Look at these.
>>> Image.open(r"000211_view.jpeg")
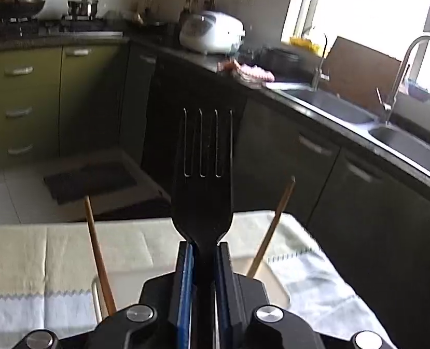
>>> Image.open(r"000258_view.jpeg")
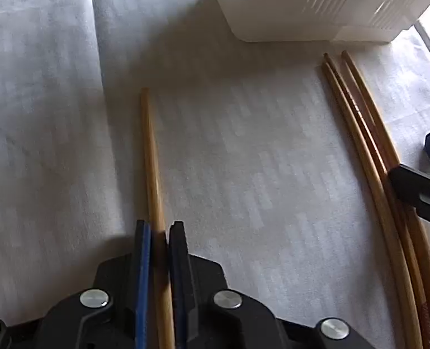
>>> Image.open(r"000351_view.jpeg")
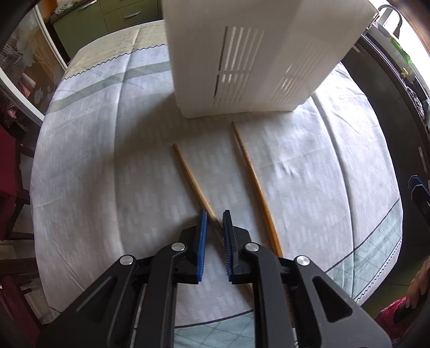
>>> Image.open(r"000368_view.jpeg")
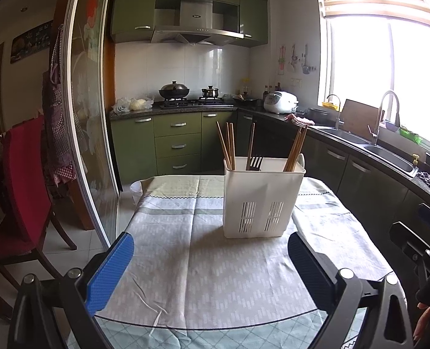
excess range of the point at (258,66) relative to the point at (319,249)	6 feet
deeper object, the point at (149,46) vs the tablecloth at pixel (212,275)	The point at (149,46)
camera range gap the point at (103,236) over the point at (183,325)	2 feet
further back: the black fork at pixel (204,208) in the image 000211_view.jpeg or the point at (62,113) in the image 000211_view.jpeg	The point at (62,113) in the image 000211_view.jpeg
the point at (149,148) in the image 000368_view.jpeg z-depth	6 feet
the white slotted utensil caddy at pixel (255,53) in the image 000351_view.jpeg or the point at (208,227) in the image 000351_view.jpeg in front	The white slotted utensil caddy at pixel (255,53) in the image 000351_view.jpeg
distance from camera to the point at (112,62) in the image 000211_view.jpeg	5 feet
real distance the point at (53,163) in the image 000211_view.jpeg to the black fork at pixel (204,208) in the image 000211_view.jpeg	6 feet
